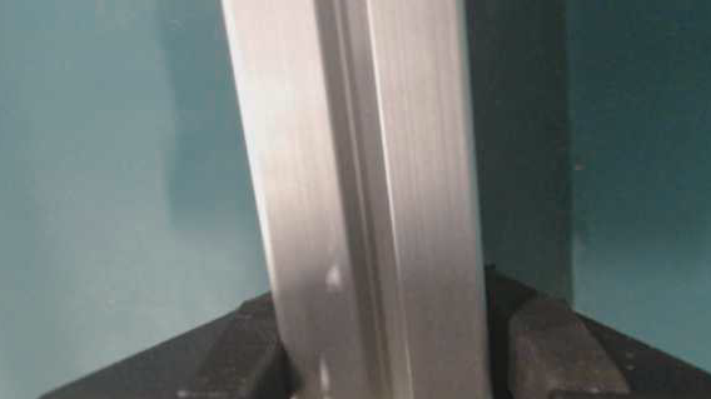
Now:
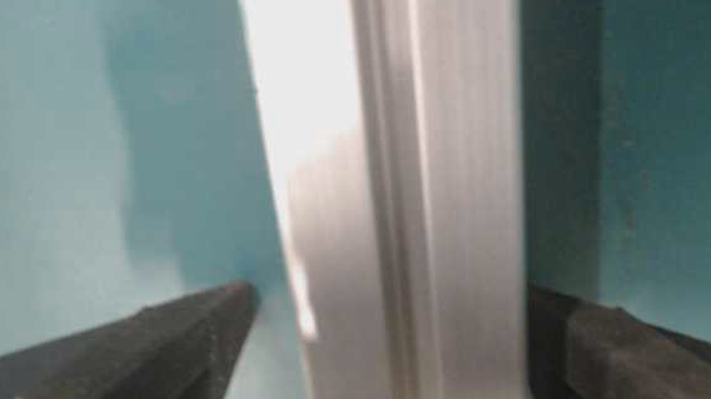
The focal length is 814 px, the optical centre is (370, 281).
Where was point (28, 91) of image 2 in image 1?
[52, 120]
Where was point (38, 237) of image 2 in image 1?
[57, 249]
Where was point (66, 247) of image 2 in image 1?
[83, 259]
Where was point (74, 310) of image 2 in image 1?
[89, 317]
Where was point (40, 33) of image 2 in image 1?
[64, 69]
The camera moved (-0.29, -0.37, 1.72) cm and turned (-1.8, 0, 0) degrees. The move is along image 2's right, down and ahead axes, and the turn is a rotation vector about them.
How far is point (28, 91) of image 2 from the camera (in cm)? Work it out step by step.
In image 1: (52, 120)
Lens distortion: small
With the camera's turn undone = (52, 120) rotated by (1.8, 0, 0) degrees = (50, 93)
Parallax in x = 50 - 28 = 22 px
Pixels from centre = 50 - 370 = -320 px
Depth = (focal length · move right - pixels from centre · move ahead) / parallax = (814 · (-0.29) - (-320) · 1.72) / 22 = (-236.06 - (-550.4)) / 22 = 314.34 / 22 = 14.3 cm
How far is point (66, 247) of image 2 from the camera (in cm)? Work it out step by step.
In image 1: (83, 259)
Lens distortion: small
With the camera's turn undone = (83, 259) rotated by (1.8, 0, 0) degrees = (83, 233)
Parallax in x = 83 - 66 = 17 px
Pixels from centre = 83 - 370 = -287 px
Depth = (focal length · move right - pixels from centre · move ahead) / parallax = (814 · (-0.29) - (-287) · 1.72) / 17 = (-236.06 - (-493.64)) / 17 = 257.58 / 17 = 15.2 cm
